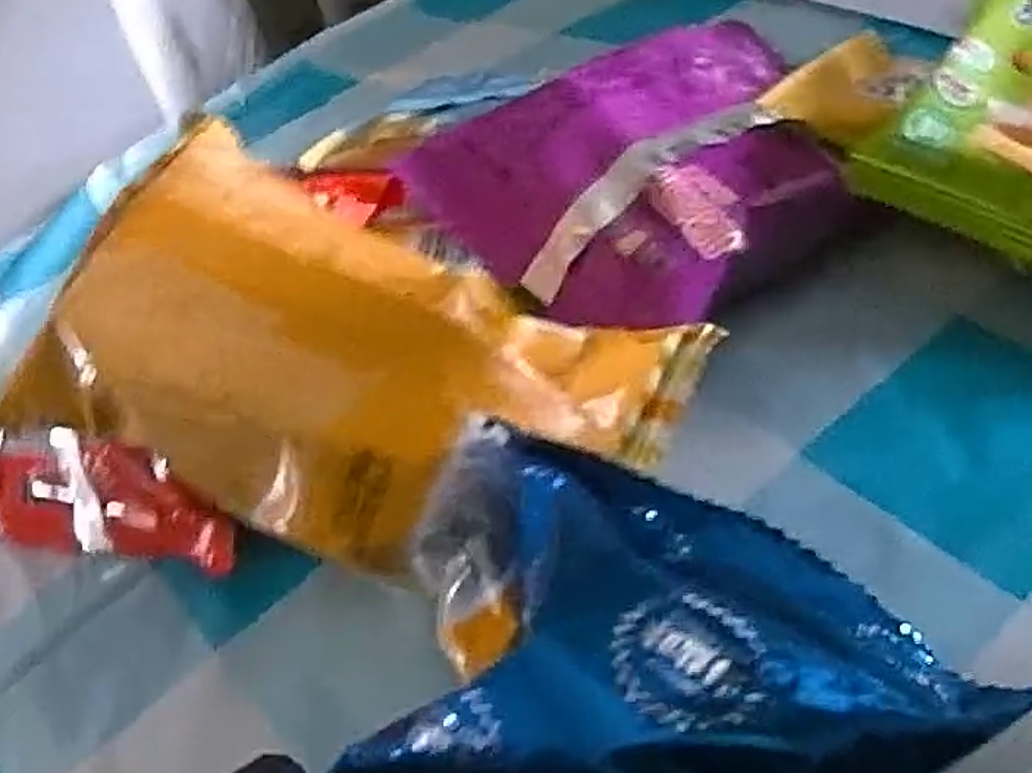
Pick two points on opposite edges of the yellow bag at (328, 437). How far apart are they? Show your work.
Actual size ≈ 5.7 cm
Edges: (284, 543), (412, 241)
Size in the image = √((412 − 284)² + (543 − 241)²) = 328 px
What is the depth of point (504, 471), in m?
0.172
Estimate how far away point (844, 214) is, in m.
0.241
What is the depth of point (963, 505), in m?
0.206
